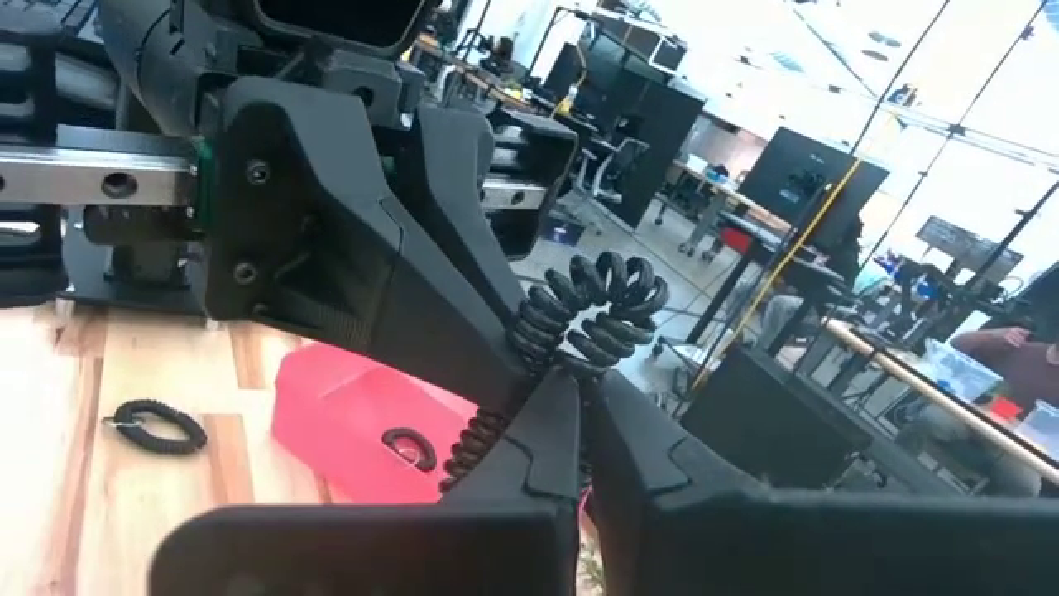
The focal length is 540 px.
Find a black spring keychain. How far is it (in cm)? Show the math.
Position in the image: (126, 421)
Edge pixels: (117, 408), (199, 448)
Size in the image = √((199 − 117)² + (448 − 408)²) = 91 px
True size ≈ 6.2 cm
Distance from the camera = focal length × true size / size in the image = 540 × 6.2 / 91 = 36.8 cm
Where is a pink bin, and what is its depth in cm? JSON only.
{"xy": [391, 413], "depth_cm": 51.5}
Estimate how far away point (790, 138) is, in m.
2.884
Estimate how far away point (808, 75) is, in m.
4.343
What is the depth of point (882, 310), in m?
2.717
